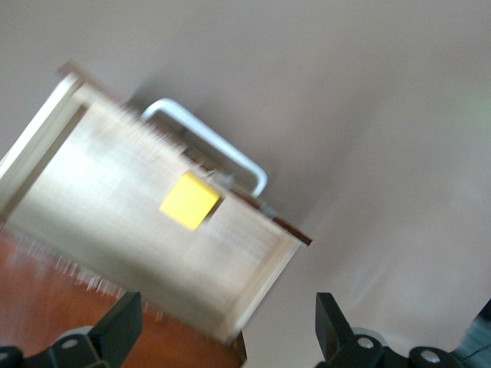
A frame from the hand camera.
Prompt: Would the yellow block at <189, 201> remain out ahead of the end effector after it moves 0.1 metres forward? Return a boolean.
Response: true

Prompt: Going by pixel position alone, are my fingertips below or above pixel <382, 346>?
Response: above

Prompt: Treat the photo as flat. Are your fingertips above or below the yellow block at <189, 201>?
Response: below

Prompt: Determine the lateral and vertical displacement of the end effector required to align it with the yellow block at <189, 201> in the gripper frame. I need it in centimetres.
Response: 5.8 centimetres left / 2.9 centimetres up

